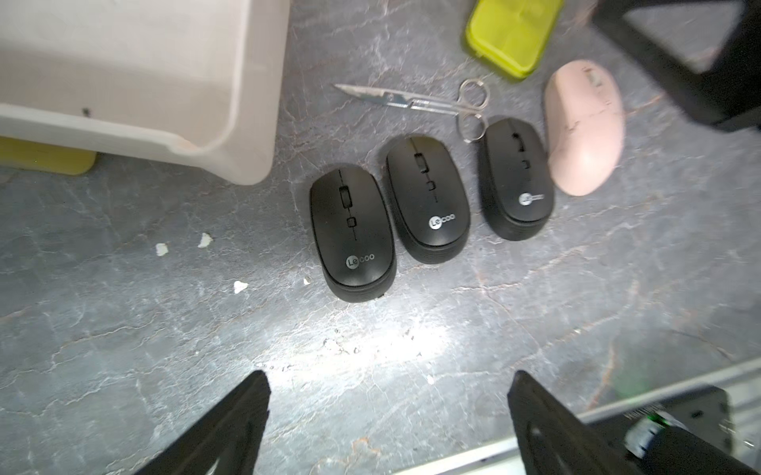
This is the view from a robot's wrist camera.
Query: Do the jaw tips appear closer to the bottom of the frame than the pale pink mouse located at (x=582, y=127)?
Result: yes
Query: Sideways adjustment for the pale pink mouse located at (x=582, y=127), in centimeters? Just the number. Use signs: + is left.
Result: -16.3
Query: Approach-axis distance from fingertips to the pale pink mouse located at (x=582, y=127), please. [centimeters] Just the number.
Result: 17.2
